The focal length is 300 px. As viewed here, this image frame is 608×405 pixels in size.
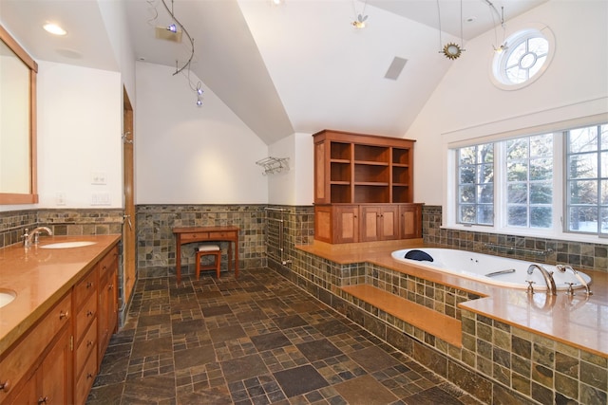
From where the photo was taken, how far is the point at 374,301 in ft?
9.59

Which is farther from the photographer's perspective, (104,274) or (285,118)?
(285,118)

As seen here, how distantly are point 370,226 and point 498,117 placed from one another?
2.10 meters

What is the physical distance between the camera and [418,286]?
9.31 ft

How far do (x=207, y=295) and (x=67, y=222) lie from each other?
5.93ft

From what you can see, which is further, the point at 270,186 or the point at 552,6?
the point at 270,186

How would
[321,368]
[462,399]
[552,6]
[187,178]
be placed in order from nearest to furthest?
1. [462,399]
2. [321,368]
3. [552,6]
4. [187,178]

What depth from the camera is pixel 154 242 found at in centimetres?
475

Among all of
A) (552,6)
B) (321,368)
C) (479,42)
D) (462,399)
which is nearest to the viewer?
(462,399)

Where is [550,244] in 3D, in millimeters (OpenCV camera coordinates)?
(2642, 448, 3246)

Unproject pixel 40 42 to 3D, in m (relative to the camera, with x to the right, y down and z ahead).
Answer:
(-1.97, -1.20, 2.26)

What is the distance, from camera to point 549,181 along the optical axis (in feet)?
11.1

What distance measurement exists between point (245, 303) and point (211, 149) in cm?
277

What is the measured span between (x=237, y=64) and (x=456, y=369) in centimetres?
393

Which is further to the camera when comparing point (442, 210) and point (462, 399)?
point (442, 210)

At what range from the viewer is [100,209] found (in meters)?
2.74

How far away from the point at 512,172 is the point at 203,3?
4086 mm

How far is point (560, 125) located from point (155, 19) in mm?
4669

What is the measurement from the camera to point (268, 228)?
541cm

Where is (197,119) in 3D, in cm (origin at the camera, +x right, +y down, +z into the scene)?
(-178, -139, 504)

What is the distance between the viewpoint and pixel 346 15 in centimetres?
328

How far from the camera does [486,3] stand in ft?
10.8

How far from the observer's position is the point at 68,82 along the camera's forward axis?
262 cm
